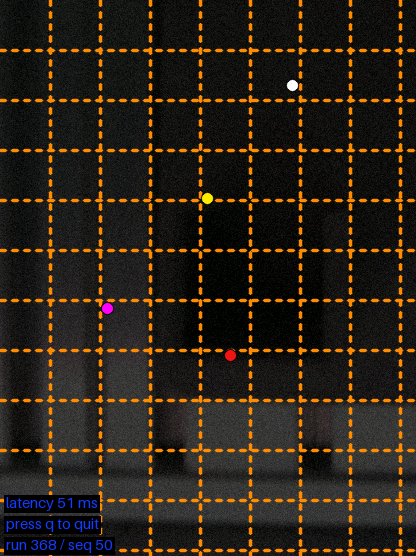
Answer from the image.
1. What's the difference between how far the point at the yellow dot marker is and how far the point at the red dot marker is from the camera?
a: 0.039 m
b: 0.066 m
a: 0.039 m
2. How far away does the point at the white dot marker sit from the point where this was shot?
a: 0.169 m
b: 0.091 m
a: 0.169 m
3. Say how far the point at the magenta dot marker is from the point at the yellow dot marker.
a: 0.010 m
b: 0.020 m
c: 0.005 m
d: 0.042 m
d: 0.042 m
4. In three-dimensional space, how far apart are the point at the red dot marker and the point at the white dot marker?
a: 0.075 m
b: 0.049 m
a: 0.075 m
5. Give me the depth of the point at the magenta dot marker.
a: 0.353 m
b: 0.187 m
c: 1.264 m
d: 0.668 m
b: 0.187 m
